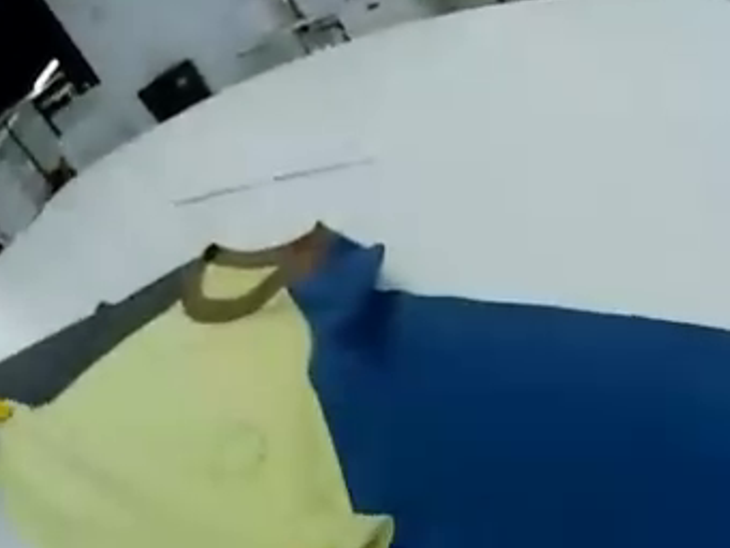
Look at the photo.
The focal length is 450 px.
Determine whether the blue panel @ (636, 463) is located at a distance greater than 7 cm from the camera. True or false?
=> True
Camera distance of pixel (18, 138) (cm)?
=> 452.5
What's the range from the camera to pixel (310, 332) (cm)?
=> 22.6
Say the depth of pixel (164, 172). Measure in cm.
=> 71.0
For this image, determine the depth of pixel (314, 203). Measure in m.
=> 0.350
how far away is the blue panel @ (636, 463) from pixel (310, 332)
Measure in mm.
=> 161
